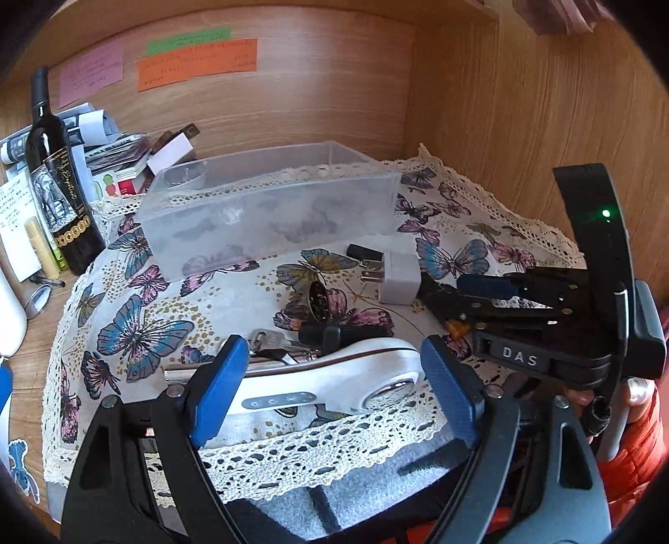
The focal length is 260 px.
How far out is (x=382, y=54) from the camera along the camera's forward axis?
0.37m

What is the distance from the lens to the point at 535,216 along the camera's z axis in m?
0.28

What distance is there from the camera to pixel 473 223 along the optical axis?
0.32 m

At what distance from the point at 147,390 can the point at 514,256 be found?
0.39 meters

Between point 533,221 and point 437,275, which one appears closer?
point 437,275

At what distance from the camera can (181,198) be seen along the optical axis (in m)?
0.31

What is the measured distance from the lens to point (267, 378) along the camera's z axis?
0.12 meters

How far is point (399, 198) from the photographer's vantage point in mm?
378

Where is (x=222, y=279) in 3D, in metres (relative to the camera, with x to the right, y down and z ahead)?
(-0.103, 0.008, 0.220)

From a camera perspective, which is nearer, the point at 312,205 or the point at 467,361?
the point at 467,361

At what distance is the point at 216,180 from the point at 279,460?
352 mm

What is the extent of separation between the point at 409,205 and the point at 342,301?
22.1cm

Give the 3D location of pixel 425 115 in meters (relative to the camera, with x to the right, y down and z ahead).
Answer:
(0.182, -0.312, 0.427)

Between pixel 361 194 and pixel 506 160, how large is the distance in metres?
0.26

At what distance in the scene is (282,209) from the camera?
0.22 m

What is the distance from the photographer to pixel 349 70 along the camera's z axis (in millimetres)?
381

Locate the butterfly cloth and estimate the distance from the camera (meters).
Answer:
(138, 310), 0.179 meters
